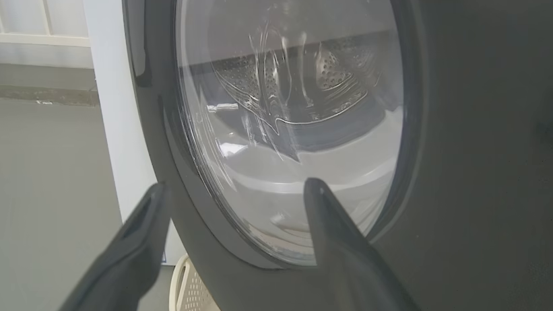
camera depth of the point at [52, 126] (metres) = 1.061
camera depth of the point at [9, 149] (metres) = 0.937
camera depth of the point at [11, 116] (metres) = 1.088
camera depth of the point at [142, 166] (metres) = 0.527
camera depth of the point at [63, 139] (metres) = 1.004
